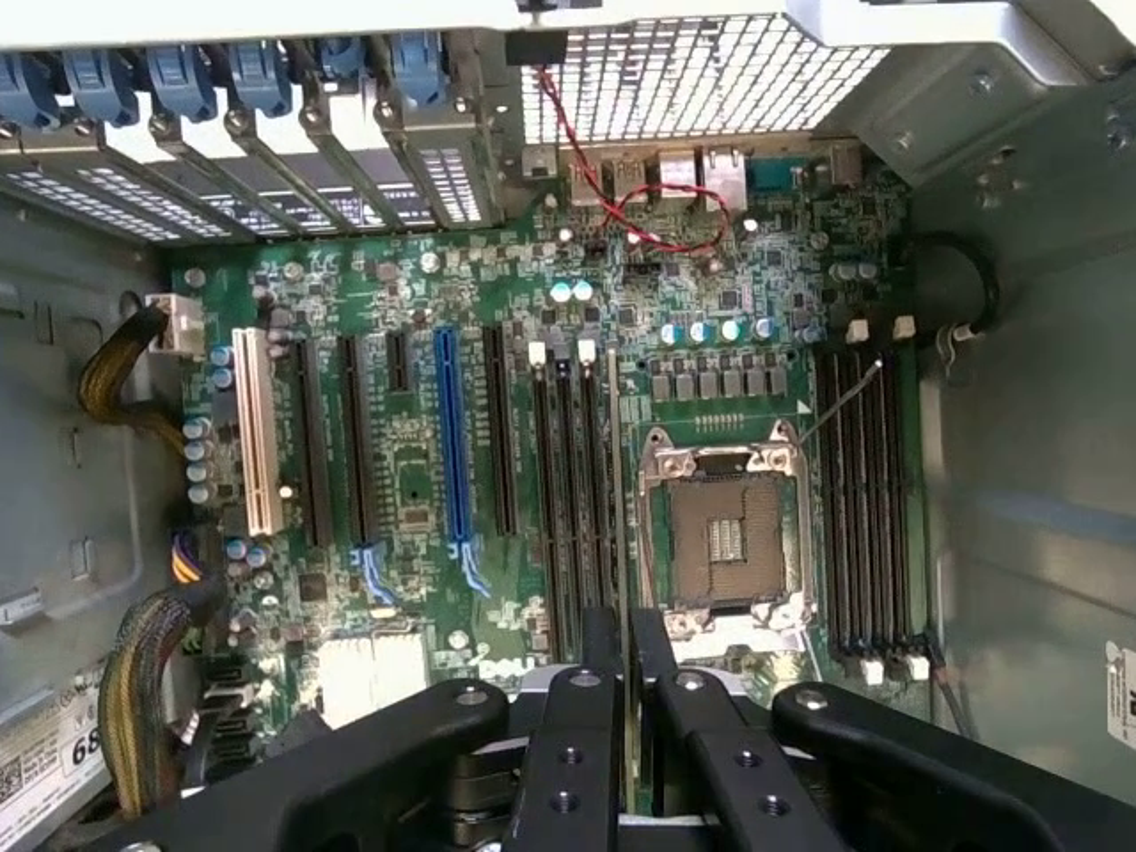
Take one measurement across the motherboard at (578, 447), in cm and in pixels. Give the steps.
Actual size ≈ 32.1 cm
Edges: (188, 464), (917, 434)
Apparent size = √((917 - 188)² + (464 - 434)²) = 730 px
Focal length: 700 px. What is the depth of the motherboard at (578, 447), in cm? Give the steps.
Distance = focal length × actual size / apparent size = 700 × 32.1 / 730 = 30.8 cm
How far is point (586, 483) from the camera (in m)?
0.307
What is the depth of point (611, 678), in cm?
11.2
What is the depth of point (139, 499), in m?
0.278
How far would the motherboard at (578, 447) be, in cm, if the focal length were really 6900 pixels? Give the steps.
Distance = focal length × actual size / apparent size = 6900 × 32.1 / 730 = 303.4 cm
